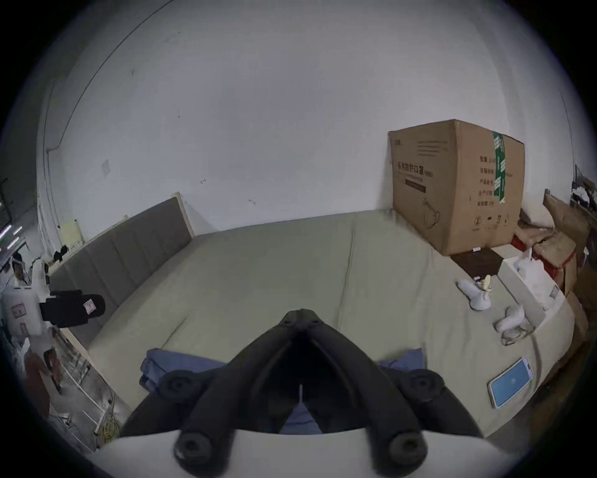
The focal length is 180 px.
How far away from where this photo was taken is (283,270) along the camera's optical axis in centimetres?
64.7

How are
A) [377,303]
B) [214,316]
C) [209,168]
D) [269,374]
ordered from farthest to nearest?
[209,168], [214,316], [377,303], [269,374]

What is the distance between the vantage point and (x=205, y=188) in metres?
1.12

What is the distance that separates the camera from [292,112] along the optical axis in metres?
0.87

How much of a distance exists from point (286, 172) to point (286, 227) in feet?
1.13

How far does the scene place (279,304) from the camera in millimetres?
496

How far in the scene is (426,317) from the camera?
0.34 m

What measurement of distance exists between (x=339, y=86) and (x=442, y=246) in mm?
999

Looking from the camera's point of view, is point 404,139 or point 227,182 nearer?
point 404,139

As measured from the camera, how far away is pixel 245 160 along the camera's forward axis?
1.02 meters

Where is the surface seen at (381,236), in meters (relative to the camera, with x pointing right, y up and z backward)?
(0.376, 0.012, -0.741)

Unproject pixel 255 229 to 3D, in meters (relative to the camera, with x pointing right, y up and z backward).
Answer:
(-0.281, 0.065, -1.120)

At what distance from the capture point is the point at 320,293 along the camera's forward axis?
50.7 cm

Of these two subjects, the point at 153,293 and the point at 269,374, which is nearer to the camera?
the point at 269,374

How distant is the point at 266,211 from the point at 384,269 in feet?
2.77

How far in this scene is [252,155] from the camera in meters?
1.00

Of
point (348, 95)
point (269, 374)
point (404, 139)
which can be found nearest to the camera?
point (269, 374)

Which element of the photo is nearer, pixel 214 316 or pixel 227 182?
pixel 214 316

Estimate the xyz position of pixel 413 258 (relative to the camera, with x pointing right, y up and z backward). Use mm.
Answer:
(420, -69, -559)

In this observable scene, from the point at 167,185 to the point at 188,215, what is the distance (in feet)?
1.05

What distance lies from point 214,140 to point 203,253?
735 millimetres

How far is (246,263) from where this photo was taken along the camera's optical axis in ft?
2.44

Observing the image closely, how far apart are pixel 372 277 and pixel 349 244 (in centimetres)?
23.6
